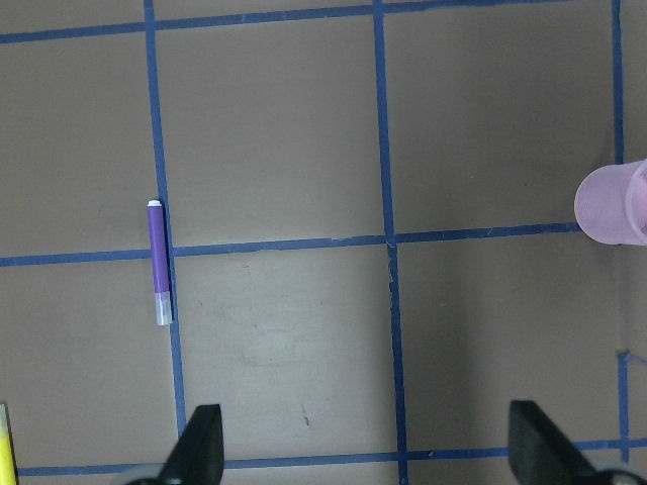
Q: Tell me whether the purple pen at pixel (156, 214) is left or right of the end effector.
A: The purple pen at pixel (156, 214) lies to the gripper's left.
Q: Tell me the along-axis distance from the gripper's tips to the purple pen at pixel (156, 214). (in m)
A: Only counting the approach direction, the purple pen at pixel (156, 214) is forward of the fingertip plane by 0.342 meters.
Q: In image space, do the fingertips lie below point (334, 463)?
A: No.
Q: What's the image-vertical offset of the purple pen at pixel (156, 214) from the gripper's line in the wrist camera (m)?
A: In the end effector frame, the vertical misalignment between the approach axis and the purple pen at pixel (156, 214) is 0.050 meters up.
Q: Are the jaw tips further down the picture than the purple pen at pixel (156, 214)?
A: Yes.
